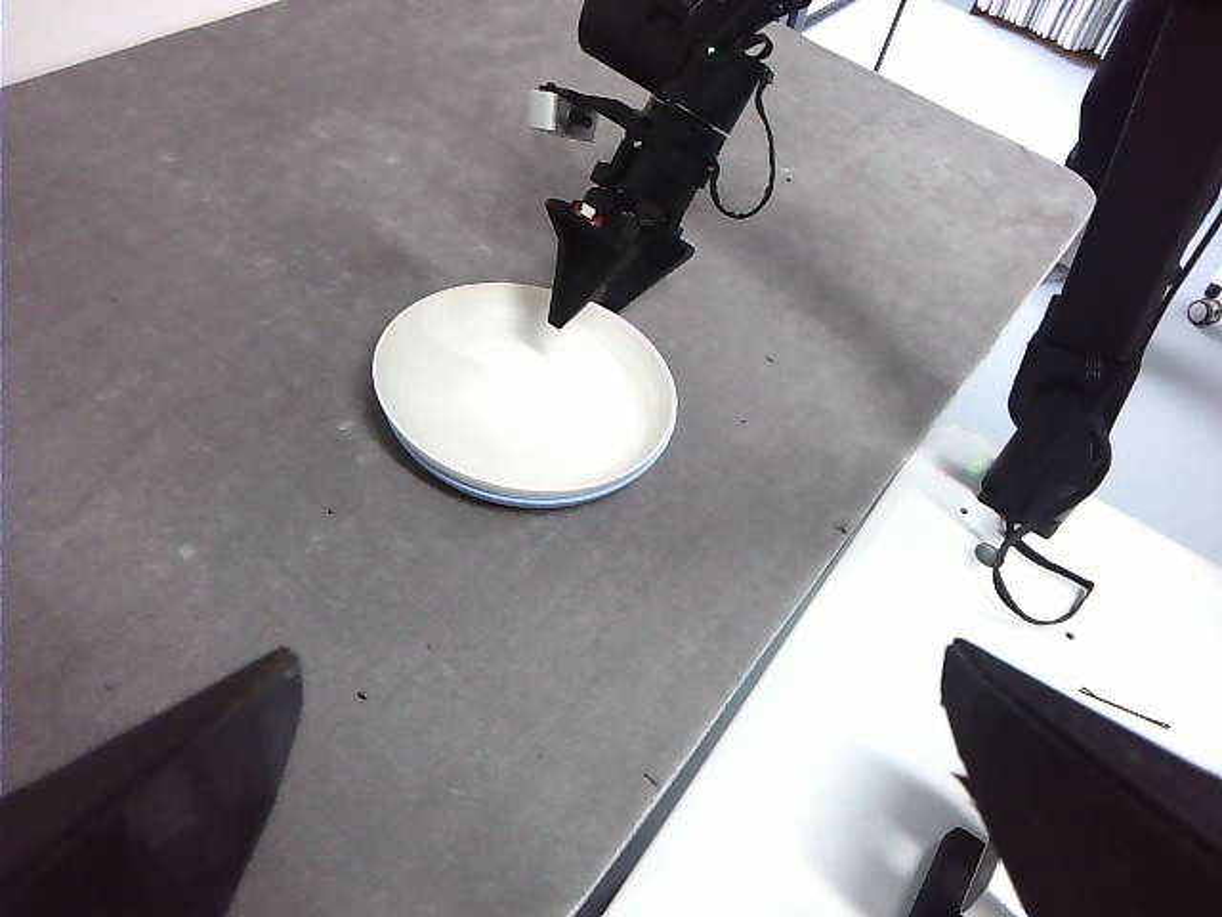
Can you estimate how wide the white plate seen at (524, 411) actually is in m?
0.201 m.

